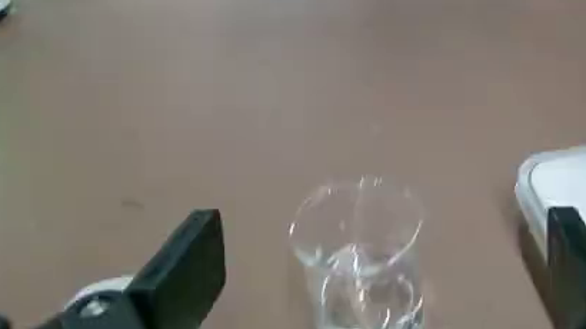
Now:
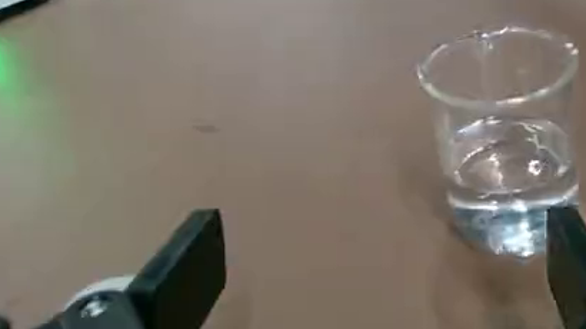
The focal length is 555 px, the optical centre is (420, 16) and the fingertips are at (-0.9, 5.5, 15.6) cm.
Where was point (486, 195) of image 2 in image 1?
[347, 323]
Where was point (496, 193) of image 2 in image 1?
out of view
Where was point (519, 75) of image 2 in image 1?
[379, 233]
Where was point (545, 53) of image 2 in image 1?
[399, 218]
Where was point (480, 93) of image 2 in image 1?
[348, 238]
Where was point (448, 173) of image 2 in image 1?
[316, 300]
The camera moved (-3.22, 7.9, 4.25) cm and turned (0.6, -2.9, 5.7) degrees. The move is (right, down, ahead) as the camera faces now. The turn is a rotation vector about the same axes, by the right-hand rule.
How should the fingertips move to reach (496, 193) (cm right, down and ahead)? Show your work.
In image 1: out of view, so can't triangulate
Estimated depth ≈ 20.0 cm
Right of the camera = (x - centre x) * depth / focal length = (496 - 420) * 20.0 / 555 = 2.7 cm
Down from the camera = (y - centre y) * depth / focal length = (193 - 16) * 20.0 / 555 = 6.4 cm
From the fingertips = (right, down, depth) - fingertips = (2.7, 6.4, 20.0) - (-0.9, 5.5, 15.6) = (3.6, 0.9, 4.4) cm
Would closing now pinch that exact spot? no
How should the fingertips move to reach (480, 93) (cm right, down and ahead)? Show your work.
In image 1: (348, 238)
Lens distortion: small
Without the rotation = (348, 238) rotated by (-0.6, 2.9, -5.7) degrees = (399, 248)
Disparity in y = 248 - 93 = 155 px
Pixels from centre = 248 - 16 = 232 px
Depth = (focal length * move down - pixels from centre * move ahead) / disparity = (555 * 7.9 - 232 * 4.25) / 155 = (4384.5 - 986) / 155 = 3398.5 / 155 = 21.9 cm
Right of the camera = (x - centre x) * depth / focal length = (480 - 420) * 21.9 / 555 = 2.4 cm
Down from the camera = (y - centre y) * depth / focal length = (93 - 16) * 21.9 / 555 = 3.0 cm
From the fingertips = (right, down, depth) - fingertips = (2.4, 3.0, 21.9) - (-0.9, 5.5, 15.6) = (3.3, -2.5, 6.3) cm
Would closing now pinch that exact spot? no
